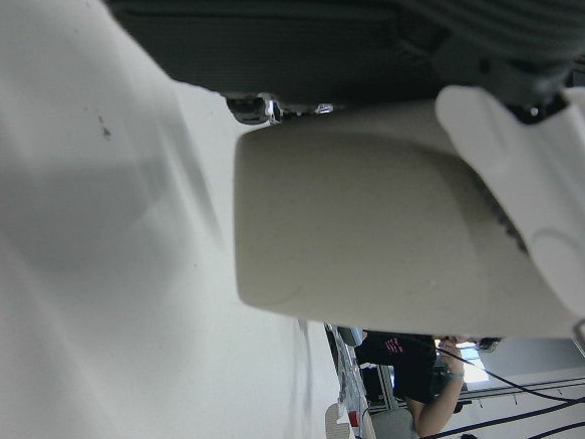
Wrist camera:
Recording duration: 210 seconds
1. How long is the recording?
The recording is 210 seconds long.
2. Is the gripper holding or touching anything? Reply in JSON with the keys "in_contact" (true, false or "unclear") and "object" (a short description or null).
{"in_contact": "unclear", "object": null}
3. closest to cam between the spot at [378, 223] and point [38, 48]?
the spot at [378, 223]
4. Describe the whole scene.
Dark mechanical parts and a large, smooth, off-white shape fill the upper and middle part of the view, with a plain white surface on the left. In the lower right, a person in dark clothing is partly visible near some equipment, and dark cables run across the corner.
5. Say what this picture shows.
A tilted close-up from a robot or gripper camera shows a pale, smooth block-like shape and dark gripper parts over a white surface, with a person partly visible in the background.
